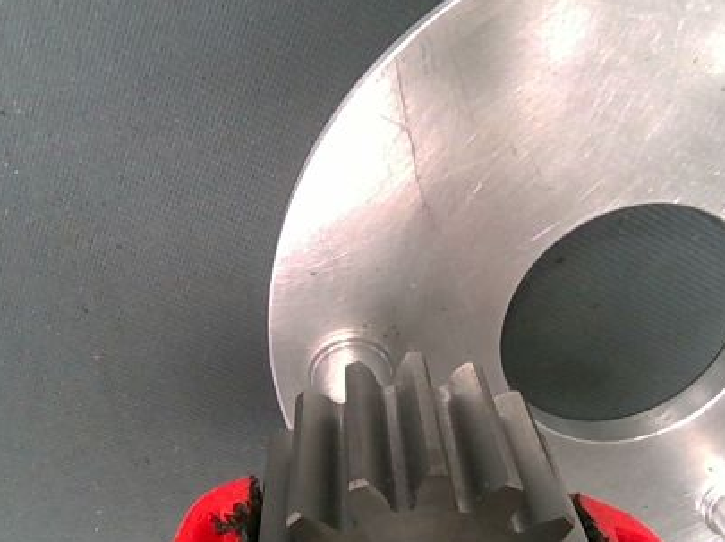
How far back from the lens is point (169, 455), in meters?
About 0.144 meters.

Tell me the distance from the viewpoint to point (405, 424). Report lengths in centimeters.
About 8.4 centimeters.

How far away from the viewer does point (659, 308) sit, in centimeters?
About 13.8 centimeters.

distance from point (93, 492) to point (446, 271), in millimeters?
About 91 millimeters.

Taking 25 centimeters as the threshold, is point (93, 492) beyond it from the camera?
No.

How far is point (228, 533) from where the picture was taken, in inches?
About 3.1 inches.

